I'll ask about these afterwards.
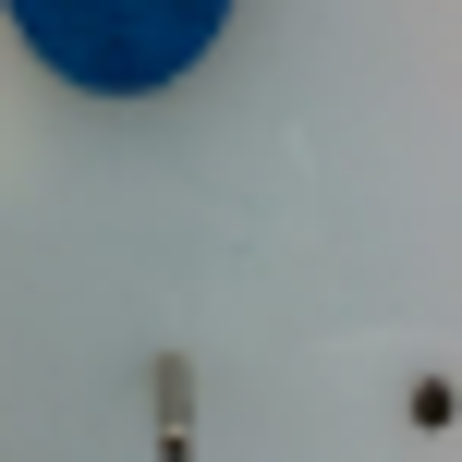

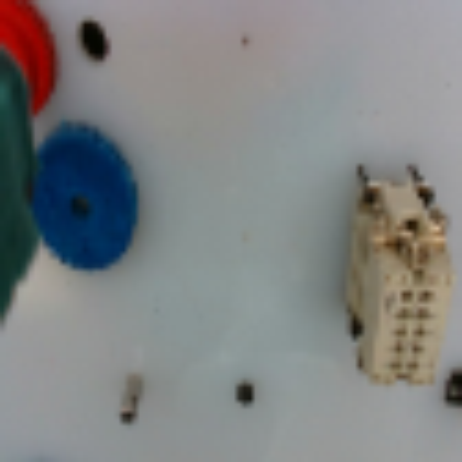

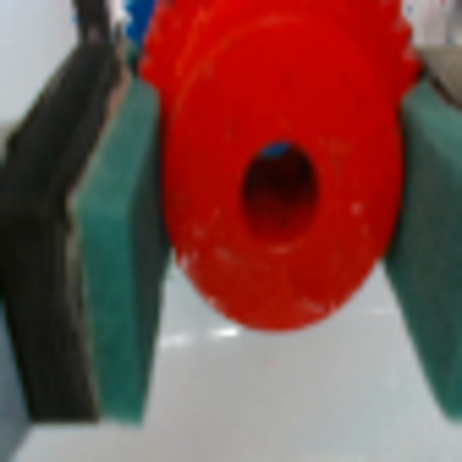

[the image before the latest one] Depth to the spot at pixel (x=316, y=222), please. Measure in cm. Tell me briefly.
Roughly 26.2 cm from the viewpoint.

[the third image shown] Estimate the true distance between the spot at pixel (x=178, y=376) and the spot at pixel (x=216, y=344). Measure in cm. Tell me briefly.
The distance is about 5.3 cm.

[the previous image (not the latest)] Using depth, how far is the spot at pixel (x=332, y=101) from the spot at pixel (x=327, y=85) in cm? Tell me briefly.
They're about 1.0 cm apart.

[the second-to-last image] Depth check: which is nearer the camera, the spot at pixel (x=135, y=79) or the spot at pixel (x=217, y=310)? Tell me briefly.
The spot at pixel (x=135, y=79), it seems.

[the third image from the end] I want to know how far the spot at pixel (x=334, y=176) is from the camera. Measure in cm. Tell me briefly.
Maybe 28.2 cm.

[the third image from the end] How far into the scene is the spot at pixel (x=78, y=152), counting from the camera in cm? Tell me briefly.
About 28.3 cm.

